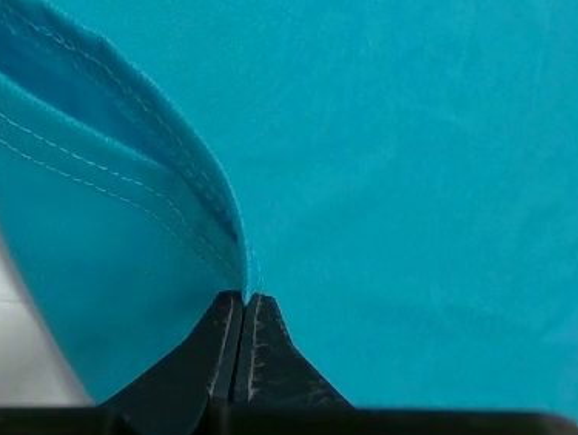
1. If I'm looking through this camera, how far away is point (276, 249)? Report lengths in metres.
0.235 m from the camera.
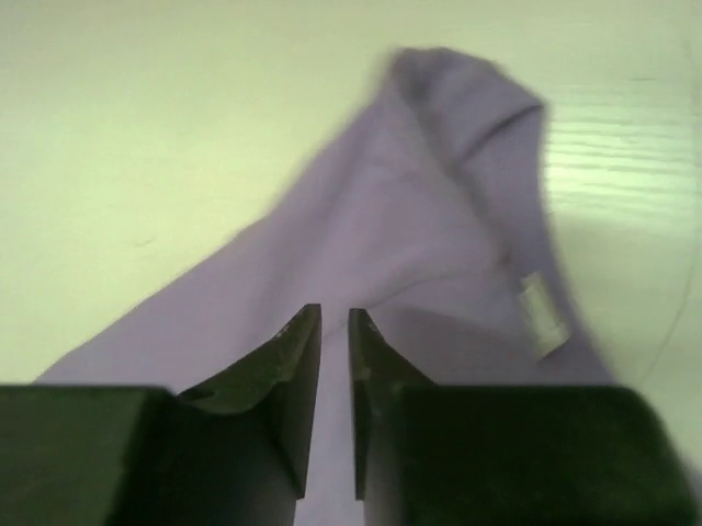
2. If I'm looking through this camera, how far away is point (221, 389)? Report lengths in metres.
0.076 m from the camera.
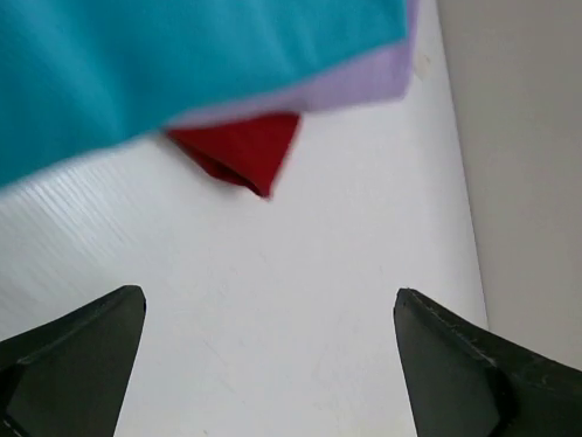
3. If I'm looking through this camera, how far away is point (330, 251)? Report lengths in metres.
0.344 m from the camera.
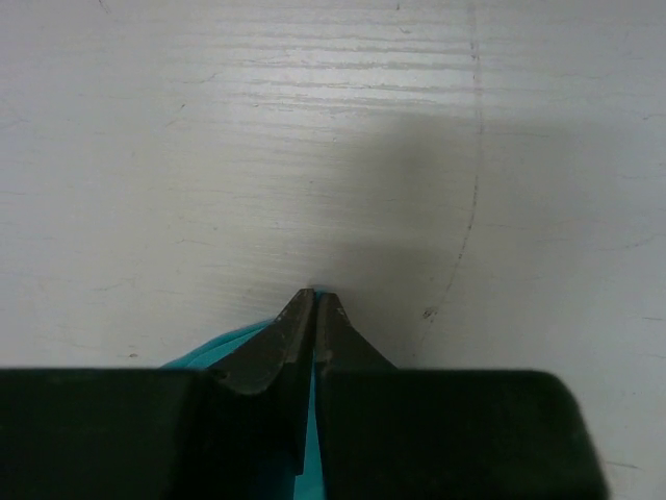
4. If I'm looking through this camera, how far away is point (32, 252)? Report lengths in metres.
0.160 m from the camera.
